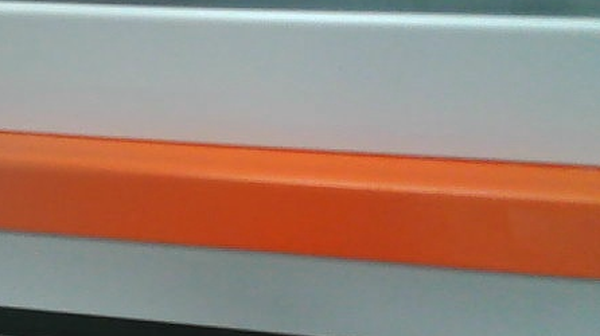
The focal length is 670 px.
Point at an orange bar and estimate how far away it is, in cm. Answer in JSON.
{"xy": [495, 217], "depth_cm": 17.4}
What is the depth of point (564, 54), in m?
0.172
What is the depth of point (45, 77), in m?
0.195
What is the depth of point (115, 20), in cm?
18.6
